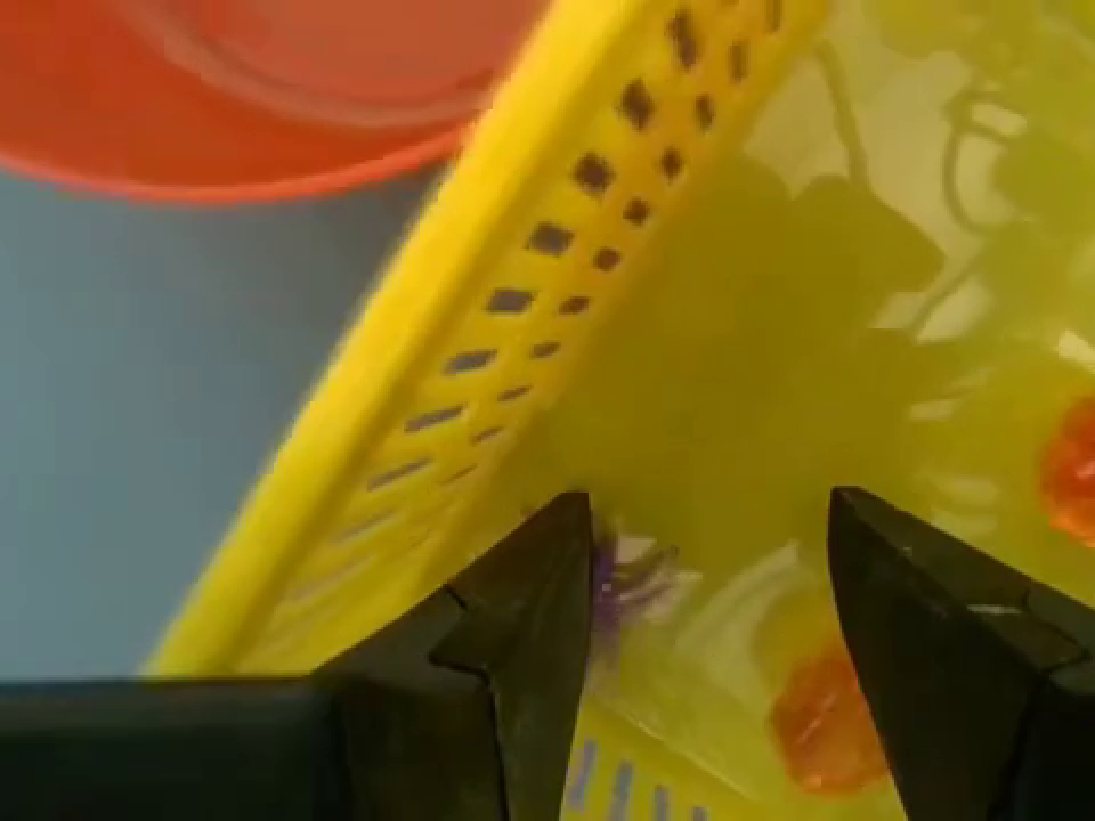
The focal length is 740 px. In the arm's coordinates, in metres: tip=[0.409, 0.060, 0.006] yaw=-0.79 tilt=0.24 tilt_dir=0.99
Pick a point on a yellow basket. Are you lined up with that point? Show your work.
Yellow basket: at (817, 229)
Where the gripper would land: (704, 532)
Offset right in the image ≈ 0.015 m
Offset up in the image ≈ 0.045 m
Image right, in the arm's axes = (cos(yaw), sin(yaw)) = (cos(-0.79), sin(-0.79)) = (0.704, -0.710)
Image up, in the arm's axes = (-sin(yaw), cos(yaw)) = (0.710, 0.704)
Move = offset right * image right + offset up * image up = 0.015 * (0.704, -0.710) + 0.045 * (0.710, 0.704) = (0.043, 0.021) m
Target = tip + move = (0.409, 0.060) + (0.043, 0.021) = (0.452, 0.081) m
Length of the move = sqrt(0.043^2 + 0.021^2) = 0.048 m
Lined up (within 0.02 m)? 0.048 >= 0.02, so no
